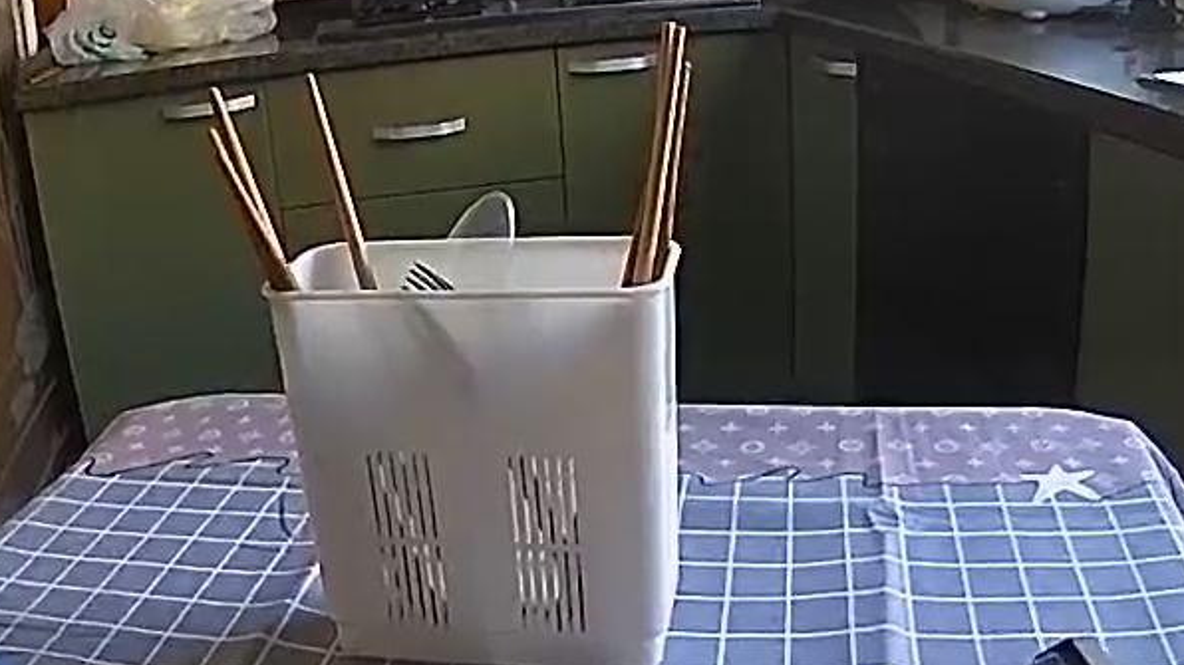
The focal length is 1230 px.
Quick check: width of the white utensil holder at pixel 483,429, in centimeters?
13.8cm
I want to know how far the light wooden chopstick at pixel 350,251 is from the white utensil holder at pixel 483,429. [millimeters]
96mm
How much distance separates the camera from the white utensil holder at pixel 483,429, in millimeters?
428mm
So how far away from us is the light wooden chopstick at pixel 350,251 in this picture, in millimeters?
474mm
